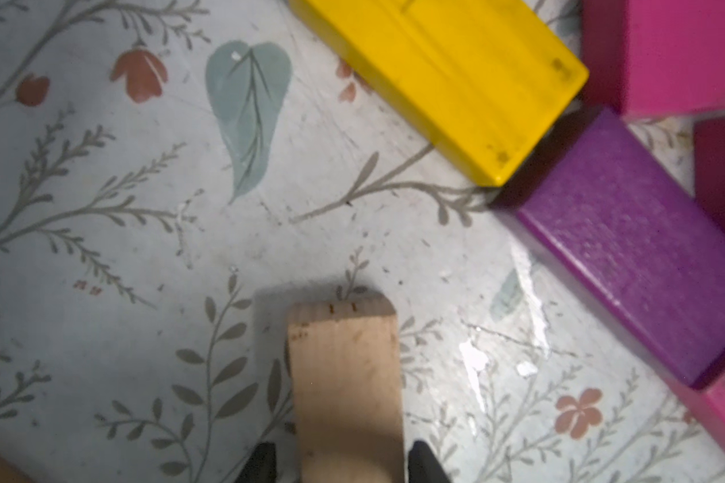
Query: fingertips to the purple block at (593, 199), full move in tool frame pls
No need to be exact.
Result: 5 centimetres right, then 6 centimetres up, then 1 centimetre forward.
Query: According to the camera on the gripper, do we move up or down to point at the yellow block at (413, 10)?
Result: Up.
Query: Would you say the yellow block at (413, 10) is left or right of the gripper?
Result: Right.
